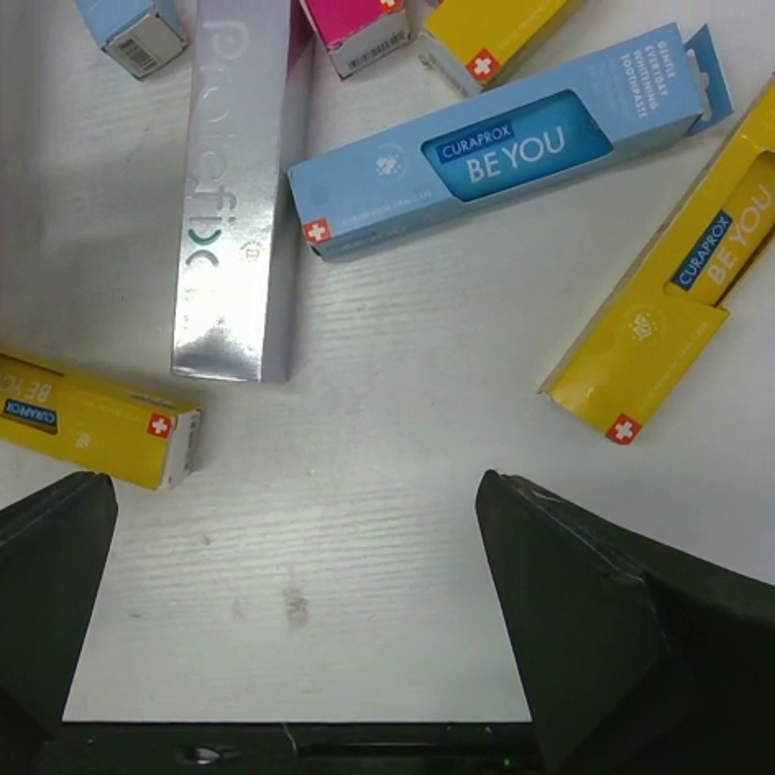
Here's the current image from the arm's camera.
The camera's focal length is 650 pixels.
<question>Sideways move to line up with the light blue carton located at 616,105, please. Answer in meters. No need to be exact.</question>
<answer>right 0.12 metres</answer>
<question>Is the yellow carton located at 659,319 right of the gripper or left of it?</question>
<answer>right</answer>
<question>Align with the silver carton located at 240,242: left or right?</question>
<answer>left</answer>
